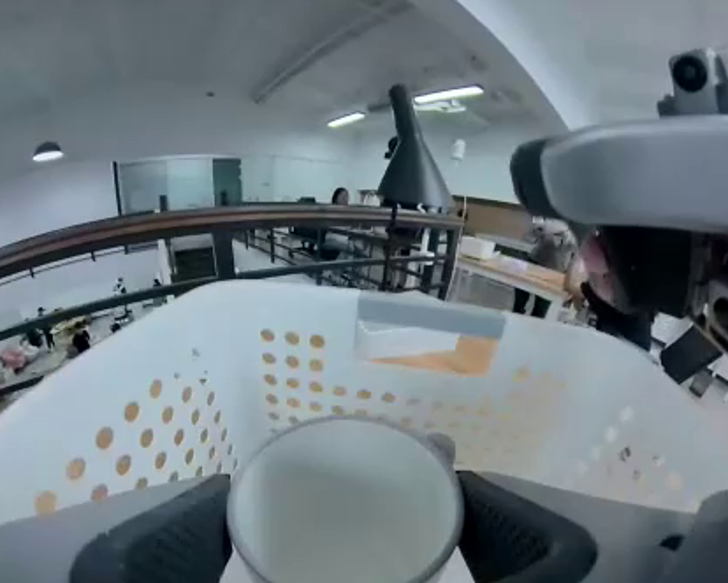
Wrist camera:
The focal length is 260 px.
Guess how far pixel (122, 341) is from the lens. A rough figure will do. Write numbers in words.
Eight centimetres
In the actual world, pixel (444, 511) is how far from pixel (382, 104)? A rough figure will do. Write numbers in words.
Five hundred sixty-four centimetres
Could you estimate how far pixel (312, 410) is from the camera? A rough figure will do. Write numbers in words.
Fifteen centimetres
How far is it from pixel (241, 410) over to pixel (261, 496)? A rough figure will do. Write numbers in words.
Ten centimetres
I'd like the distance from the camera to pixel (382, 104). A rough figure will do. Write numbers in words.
Four hundred fifty centimetres
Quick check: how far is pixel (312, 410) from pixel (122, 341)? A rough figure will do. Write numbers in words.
Eleven centimetres
